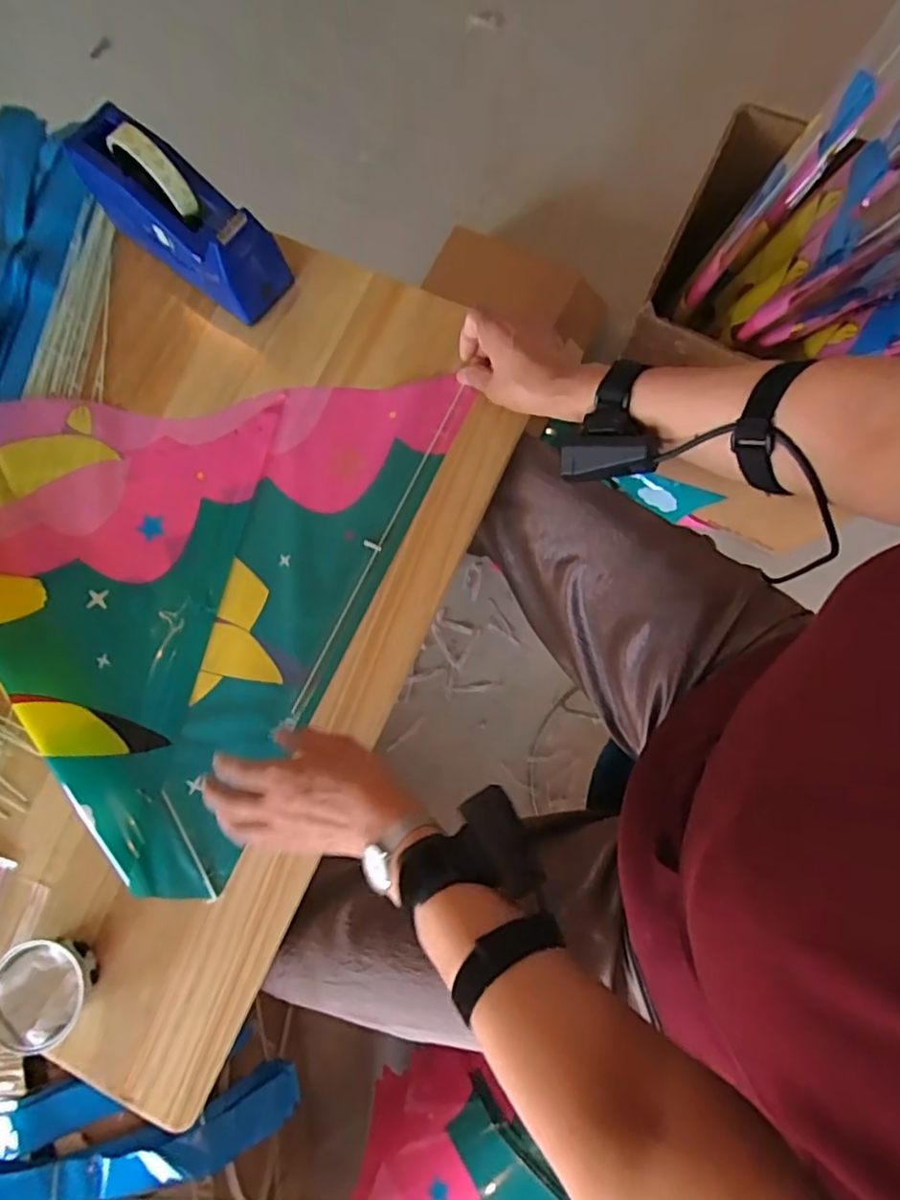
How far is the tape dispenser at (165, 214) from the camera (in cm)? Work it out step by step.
Edges: (76, 126), (281, 299)
Real span ≈ 25.6 cm
Apparent span = √((281 − 76)² + (299 − 126)²) = 268 px
Focal length ≈ 600 px
Depth = focal length × real span / apparent span = 600 × 25.6 / 268 = 57.3 cm
